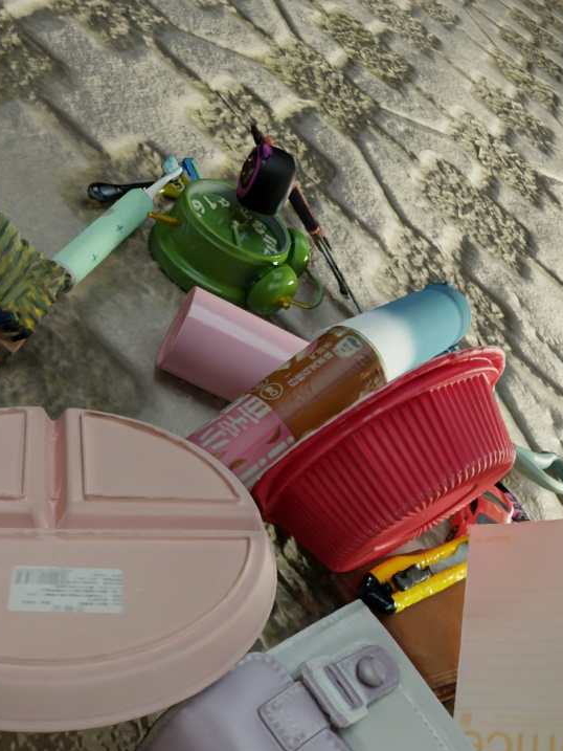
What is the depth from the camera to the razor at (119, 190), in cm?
84.8
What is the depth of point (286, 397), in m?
0.59
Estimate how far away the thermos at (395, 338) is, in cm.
84.8
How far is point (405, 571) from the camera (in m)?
0.64
